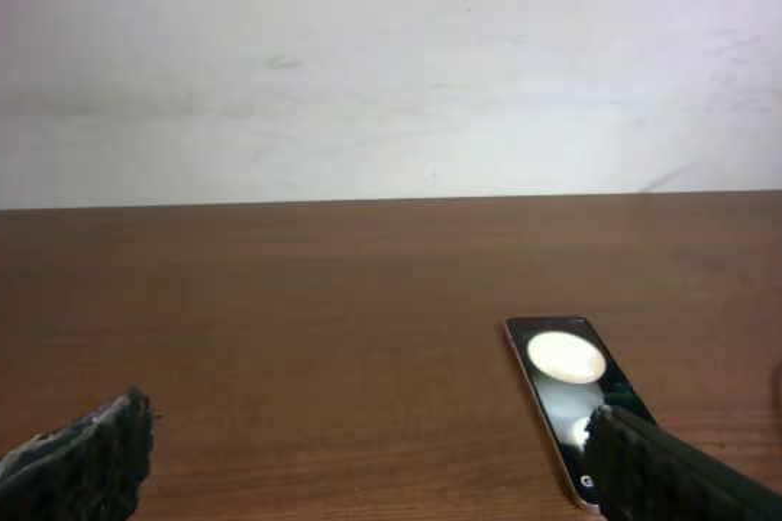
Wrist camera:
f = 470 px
Along the tool axis, the phone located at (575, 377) sits beyond the tool tip by 0.19 m.
The side offset from the fingertips to the phone works out to 0.14 m to the right.
